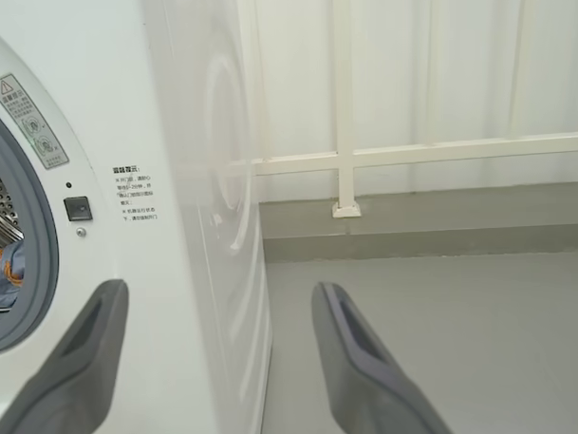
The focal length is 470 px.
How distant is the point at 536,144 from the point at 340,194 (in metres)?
0.481

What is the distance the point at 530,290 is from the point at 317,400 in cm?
56.5

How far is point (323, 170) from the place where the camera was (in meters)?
1.384

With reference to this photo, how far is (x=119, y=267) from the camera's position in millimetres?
385

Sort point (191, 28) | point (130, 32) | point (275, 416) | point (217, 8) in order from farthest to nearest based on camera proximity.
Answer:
point (275, 416) → point (217, 8) → point (191, 28) → point (130, 32)

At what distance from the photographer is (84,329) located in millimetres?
87

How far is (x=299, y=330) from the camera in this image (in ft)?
3.221

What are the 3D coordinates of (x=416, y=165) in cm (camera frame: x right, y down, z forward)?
(35.1, -14.0, 140.8)

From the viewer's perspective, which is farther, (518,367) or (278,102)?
(278,102)

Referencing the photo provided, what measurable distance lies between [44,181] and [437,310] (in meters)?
0.871

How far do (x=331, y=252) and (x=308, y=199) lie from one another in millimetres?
230

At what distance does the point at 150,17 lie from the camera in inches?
12.80

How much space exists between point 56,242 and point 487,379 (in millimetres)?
741

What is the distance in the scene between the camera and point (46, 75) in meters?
0.328

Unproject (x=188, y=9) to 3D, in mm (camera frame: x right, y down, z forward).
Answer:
(-89, -181, 412)

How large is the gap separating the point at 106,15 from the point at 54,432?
1.033 feet

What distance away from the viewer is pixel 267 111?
1.313 meters

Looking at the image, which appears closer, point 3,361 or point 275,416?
point 3,361

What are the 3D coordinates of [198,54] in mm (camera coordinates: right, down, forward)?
(-85, -151, 439)

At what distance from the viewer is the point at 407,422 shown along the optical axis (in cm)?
7.3

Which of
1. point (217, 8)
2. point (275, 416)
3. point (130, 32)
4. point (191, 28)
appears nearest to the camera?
point (130, 32)

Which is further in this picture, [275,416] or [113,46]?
[275,416]

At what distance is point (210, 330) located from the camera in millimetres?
433
